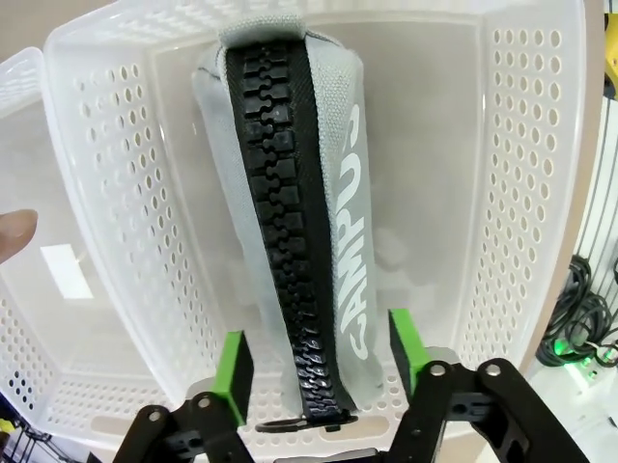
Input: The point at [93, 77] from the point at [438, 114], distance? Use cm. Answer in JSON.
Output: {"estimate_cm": 17.6}
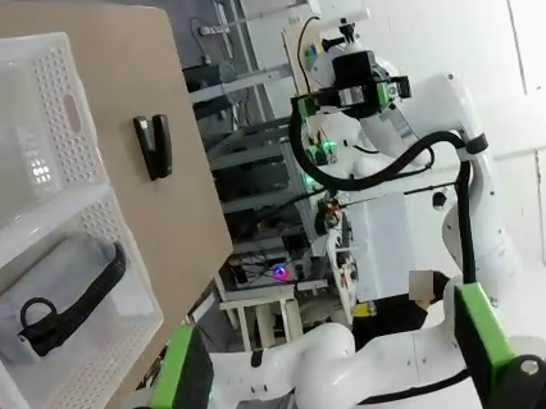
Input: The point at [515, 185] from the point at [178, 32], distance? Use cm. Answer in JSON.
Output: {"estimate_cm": 320.0}
